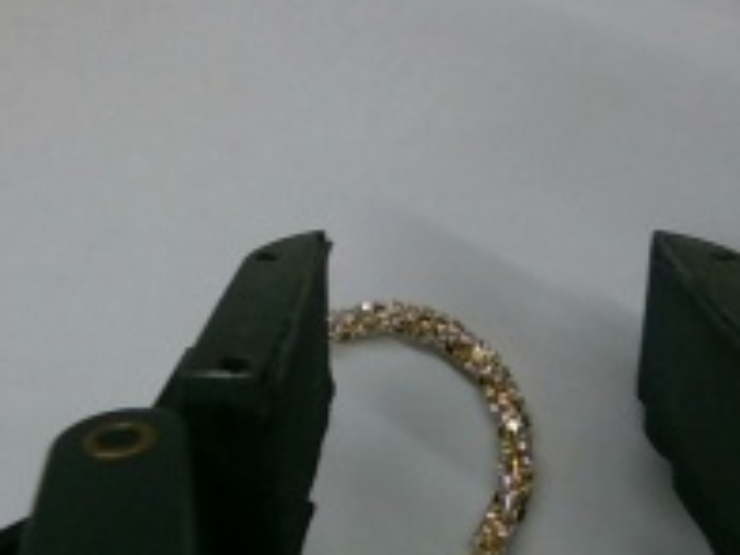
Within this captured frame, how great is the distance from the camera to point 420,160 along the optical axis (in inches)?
5.38

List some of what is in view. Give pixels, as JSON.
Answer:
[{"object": "gold beaded bracelet", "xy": [492, 443]}]

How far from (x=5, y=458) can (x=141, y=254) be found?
1.49 inches

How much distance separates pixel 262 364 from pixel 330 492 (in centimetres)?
5.0

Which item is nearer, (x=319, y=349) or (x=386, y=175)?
(x=319, y=349)

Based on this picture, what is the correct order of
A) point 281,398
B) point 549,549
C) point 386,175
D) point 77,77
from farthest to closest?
point 77,77, point 386,175, point 549,549, point 281,398

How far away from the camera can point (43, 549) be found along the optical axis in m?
0.06

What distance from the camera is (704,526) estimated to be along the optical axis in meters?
0.08

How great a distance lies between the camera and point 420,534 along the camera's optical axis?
0.373ft

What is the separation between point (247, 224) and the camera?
13.9cm

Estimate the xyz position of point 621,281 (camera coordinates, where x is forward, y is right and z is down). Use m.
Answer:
(0.122, 0.038, 0.001)

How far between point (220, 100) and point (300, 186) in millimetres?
25

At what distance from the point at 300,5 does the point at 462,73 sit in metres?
0.04

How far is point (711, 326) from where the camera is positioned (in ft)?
0.26

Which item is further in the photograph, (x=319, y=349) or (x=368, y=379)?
(x=368, y=379)

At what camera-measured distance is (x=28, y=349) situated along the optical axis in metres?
0.14

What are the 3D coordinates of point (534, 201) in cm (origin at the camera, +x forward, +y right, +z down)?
(13.0, 2.6, -1.2)

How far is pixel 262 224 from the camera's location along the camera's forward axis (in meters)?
0.14
